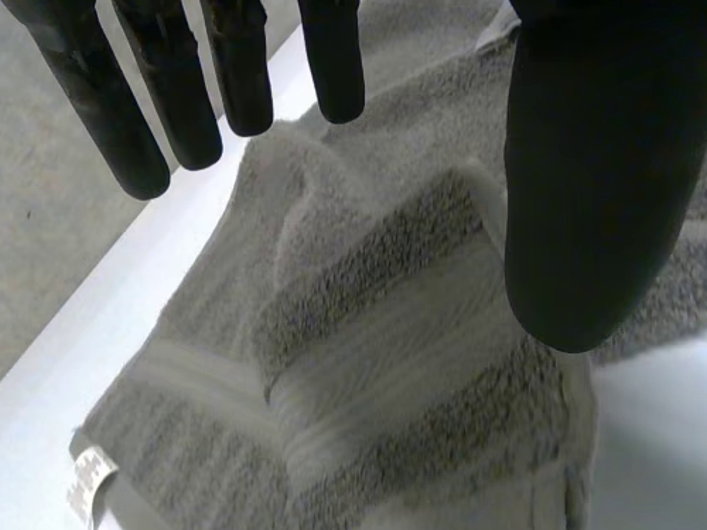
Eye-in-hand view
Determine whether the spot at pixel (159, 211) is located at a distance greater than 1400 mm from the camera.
no
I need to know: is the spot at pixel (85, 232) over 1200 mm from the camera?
no
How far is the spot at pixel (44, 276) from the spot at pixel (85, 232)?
73 mm
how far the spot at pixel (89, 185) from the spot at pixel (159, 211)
97 mm
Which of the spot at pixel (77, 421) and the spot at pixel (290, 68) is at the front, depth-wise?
the spot at pixel (77, 421)
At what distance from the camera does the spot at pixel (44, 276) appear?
672 mm
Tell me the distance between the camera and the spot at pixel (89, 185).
681 mm
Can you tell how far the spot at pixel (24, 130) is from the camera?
633 mm
